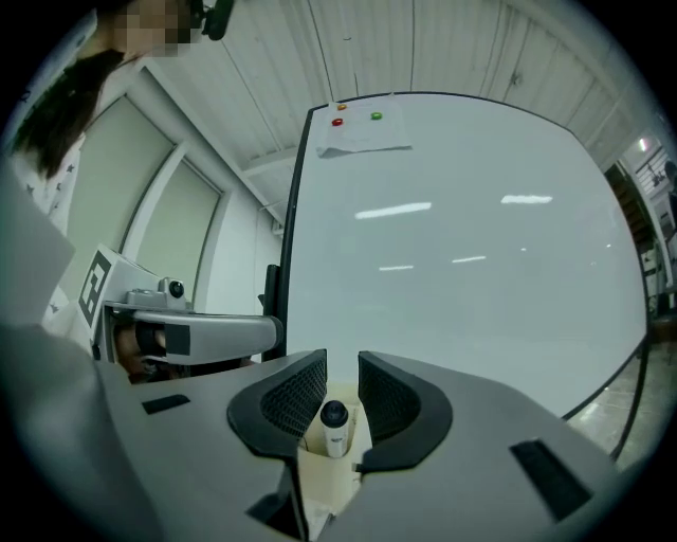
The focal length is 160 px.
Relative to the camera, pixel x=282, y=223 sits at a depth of 2.788 meters.
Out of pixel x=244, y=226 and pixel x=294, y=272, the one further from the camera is pixel x=244, y=226.
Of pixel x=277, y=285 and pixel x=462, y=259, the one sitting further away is pixel x=277, y=285.
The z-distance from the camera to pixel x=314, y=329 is 0.218 meters.
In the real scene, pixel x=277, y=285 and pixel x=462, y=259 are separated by 0.280 meters, point to point.
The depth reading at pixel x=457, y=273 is 0.190 meters.
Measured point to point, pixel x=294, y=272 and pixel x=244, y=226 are 2.279 meters apart.
